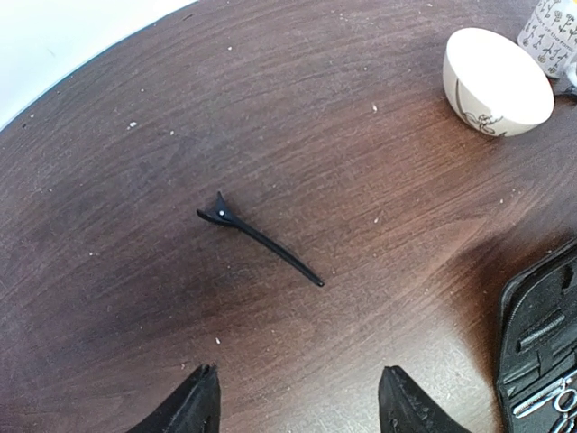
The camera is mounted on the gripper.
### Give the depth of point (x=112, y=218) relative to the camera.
257 mm

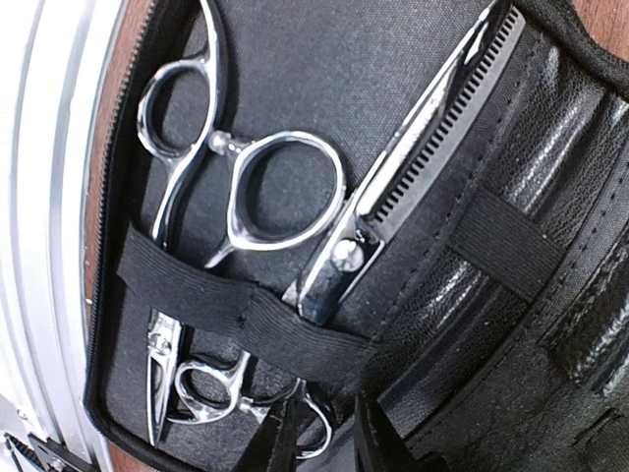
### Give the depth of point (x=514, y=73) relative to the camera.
62 mm

